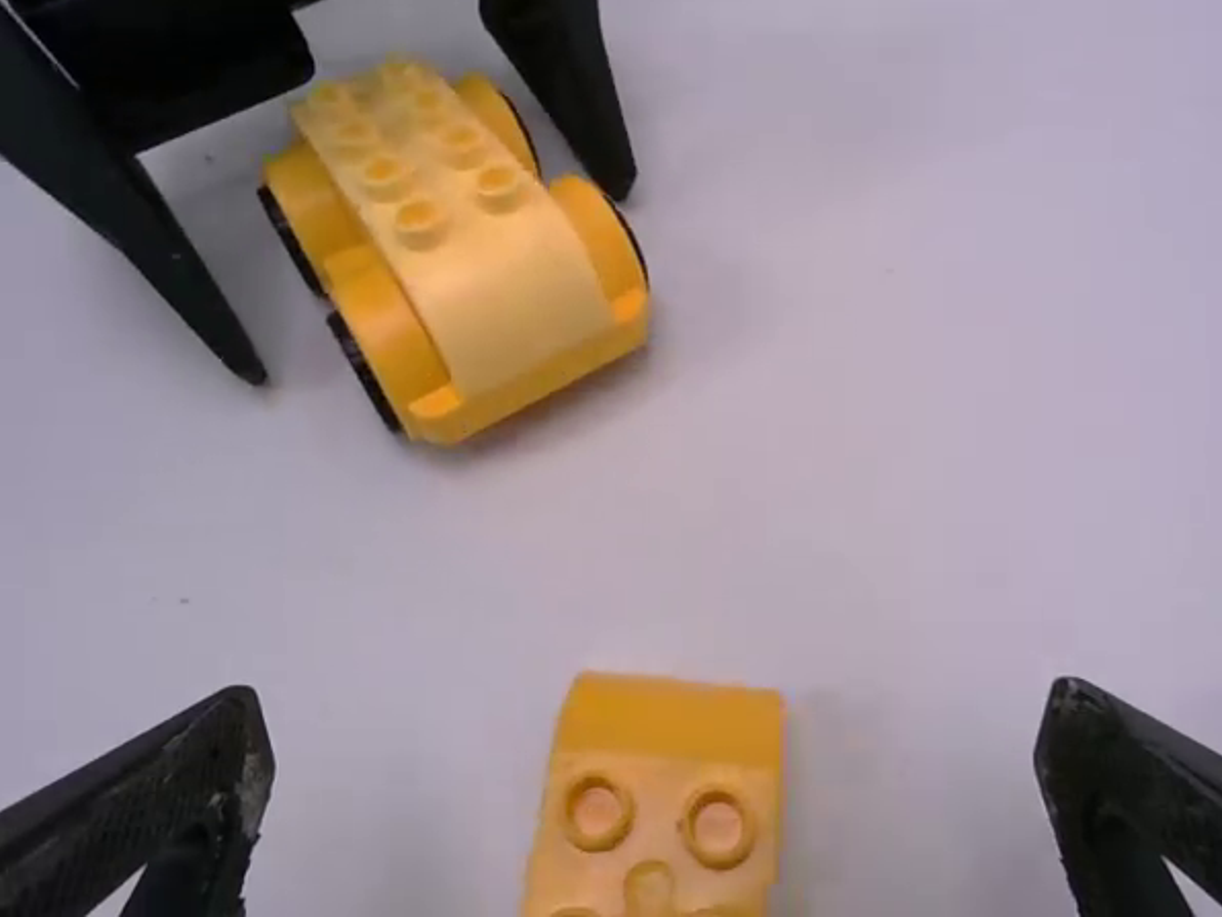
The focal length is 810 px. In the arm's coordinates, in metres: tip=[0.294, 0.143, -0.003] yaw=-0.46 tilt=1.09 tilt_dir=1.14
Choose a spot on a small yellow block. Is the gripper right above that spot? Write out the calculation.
Small yellow block: at (659, 755)
Going straight down, the gripper lands at: (663, 764)
Gap right in the picture ≈ -0.001 m
Gap up in the picture ≈ 0.002 m
Picture right, in the arm's axes = (cos(yaw), sin(yaw)) = (cos(-0.46), sin(-0.46)) = (0.896, -0.444)
Picture up, in the arm's axes = (-sin(yaw), cos(yaw)) = (0.444, 0.896)
Move = gap right × picture right + gap up × picture up = -0.001 × (0.896, -0.444) + 0.002 × (0.444, 0.896) = (0.000, 0.002) m
Target = tip + move = (0.294, 0.143) + (0.000, 0.002) = (0.294, 0.145) m
Length of the move = √(0.000² + 0.002²) = 0.002 m
Lined up (within 0.02 m)? 0.002 < 0.02, so yes
